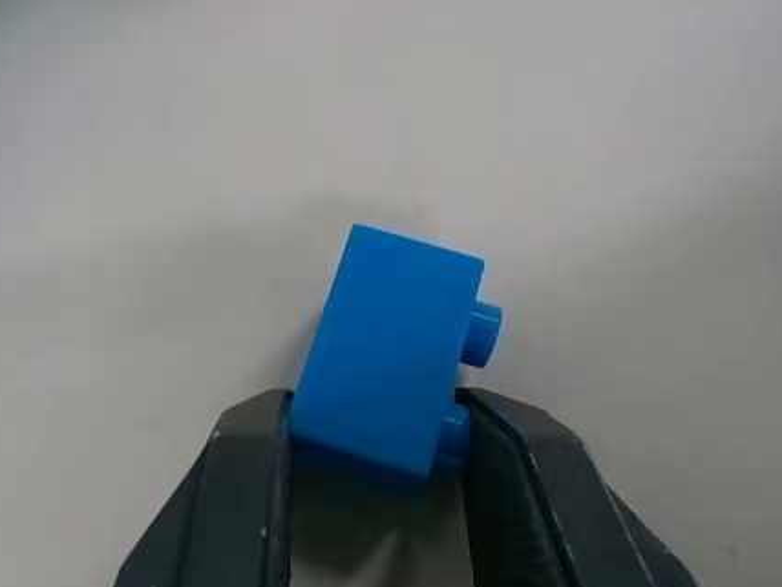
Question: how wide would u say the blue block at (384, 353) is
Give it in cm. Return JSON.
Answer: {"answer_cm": 1.8}

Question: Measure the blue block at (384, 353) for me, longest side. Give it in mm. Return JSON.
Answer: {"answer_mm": 32}

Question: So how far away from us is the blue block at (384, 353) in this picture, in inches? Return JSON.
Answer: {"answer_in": 3.6}

